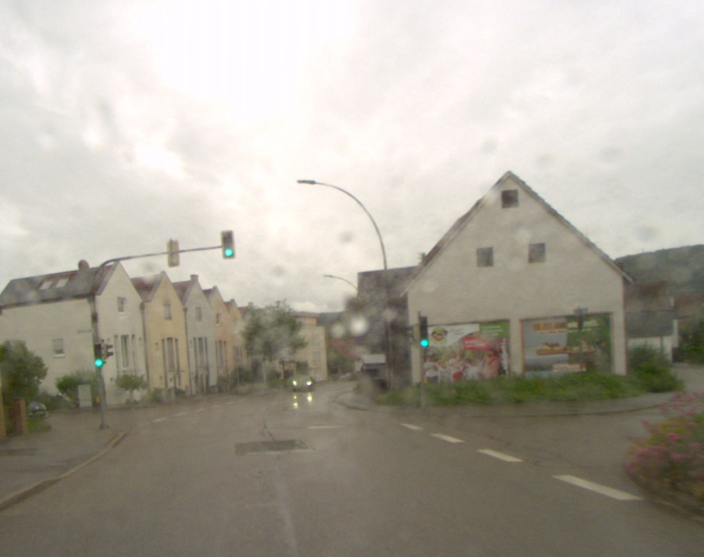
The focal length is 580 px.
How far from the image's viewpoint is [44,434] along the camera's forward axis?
61.9 feet

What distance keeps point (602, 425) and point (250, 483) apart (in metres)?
10.4

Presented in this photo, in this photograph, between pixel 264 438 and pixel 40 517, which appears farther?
pixel 264 438

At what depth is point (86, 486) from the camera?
8.88 meters

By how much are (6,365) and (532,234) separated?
21572 millimetres

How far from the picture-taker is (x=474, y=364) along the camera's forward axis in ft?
84.4

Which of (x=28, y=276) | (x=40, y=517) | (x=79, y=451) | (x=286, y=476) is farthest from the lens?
(x=28, y=276)

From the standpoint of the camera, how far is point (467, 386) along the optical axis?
76.5 feet

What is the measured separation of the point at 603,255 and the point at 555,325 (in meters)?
3.43

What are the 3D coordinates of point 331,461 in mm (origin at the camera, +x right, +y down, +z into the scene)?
(-434, 3435, 10591)

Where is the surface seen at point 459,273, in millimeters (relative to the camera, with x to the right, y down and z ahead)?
(4333, -63, 26099)

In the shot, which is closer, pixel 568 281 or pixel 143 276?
pixel 568 281

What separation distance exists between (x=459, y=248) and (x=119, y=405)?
25532 mm

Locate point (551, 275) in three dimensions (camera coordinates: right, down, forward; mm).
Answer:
(8072, 67, 26248)

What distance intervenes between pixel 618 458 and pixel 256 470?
20.0ft

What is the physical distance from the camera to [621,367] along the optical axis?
25999 mm

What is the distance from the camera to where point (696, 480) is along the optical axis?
21.2 ft

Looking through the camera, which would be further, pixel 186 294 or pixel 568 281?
pixel 186 294

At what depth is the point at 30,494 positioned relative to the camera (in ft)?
25.4

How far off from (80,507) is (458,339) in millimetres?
20271

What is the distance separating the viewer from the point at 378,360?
3677cm

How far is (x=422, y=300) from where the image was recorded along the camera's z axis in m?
25.9

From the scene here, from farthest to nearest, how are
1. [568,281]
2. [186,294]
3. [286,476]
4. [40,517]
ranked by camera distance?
1. [186,294]
2. [568,281]
3. [286,476]
4. [40,517]
